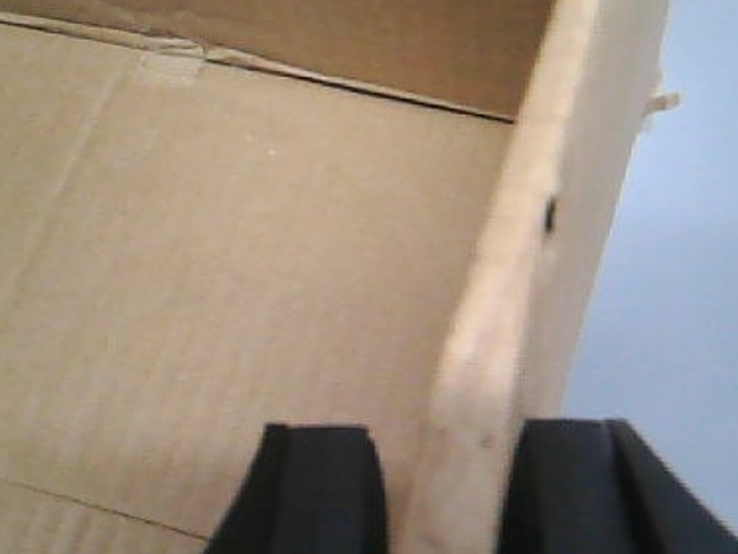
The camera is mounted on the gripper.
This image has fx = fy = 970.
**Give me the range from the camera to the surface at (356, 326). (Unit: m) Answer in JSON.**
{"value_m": 0.30}

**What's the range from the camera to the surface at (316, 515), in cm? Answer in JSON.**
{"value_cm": 9}

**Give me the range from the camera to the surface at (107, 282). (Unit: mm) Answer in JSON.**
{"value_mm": 321}

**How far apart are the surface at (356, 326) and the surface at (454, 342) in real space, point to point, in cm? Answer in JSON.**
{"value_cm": 21}

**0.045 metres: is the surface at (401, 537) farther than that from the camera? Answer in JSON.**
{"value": true}

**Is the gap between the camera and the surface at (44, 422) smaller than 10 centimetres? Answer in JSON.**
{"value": false}

